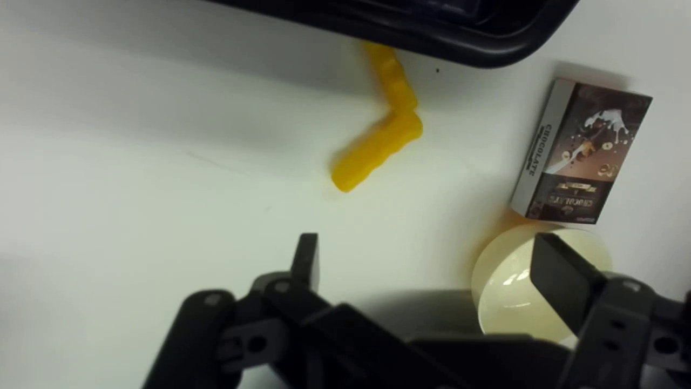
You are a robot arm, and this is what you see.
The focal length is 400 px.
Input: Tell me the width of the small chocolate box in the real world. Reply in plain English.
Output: The width across the small chocolate box works out to 5.0 centimeters.
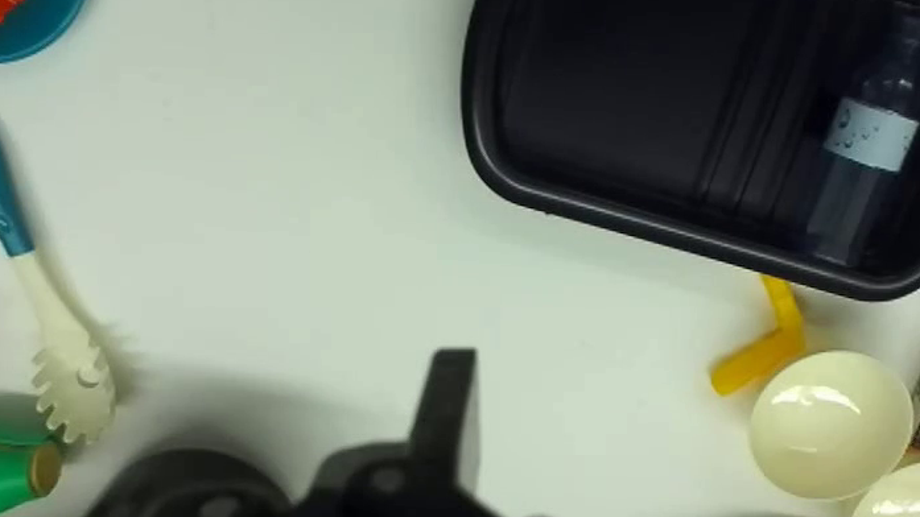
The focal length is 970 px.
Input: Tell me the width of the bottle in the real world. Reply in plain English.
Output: The width across the bottle works out to 3.5 centimeters.
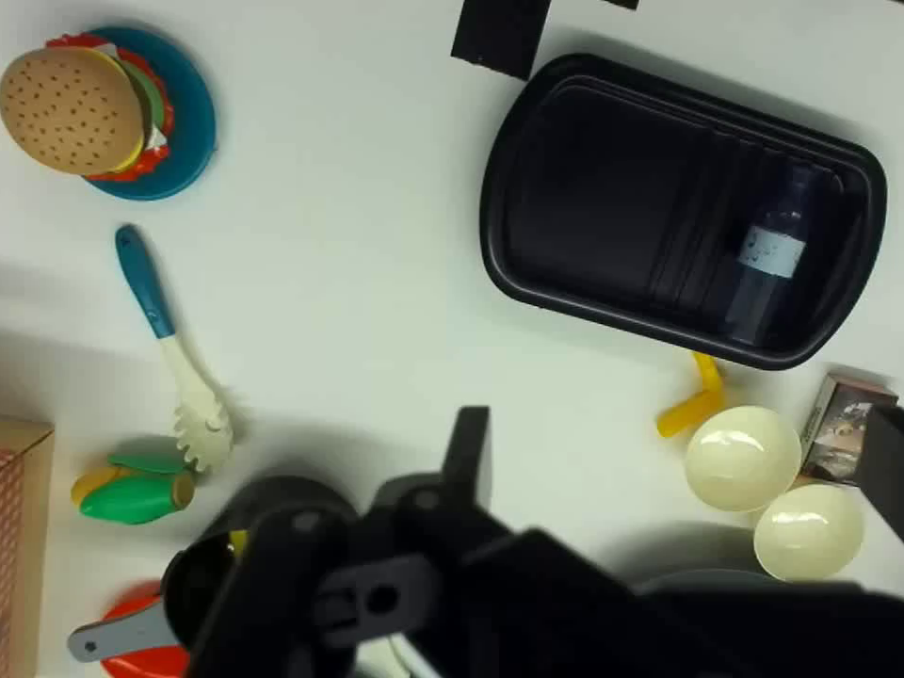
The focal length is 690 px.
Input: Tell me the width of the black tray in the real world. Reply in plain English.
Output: The width across the black tray works out to 15.1 centimeters.
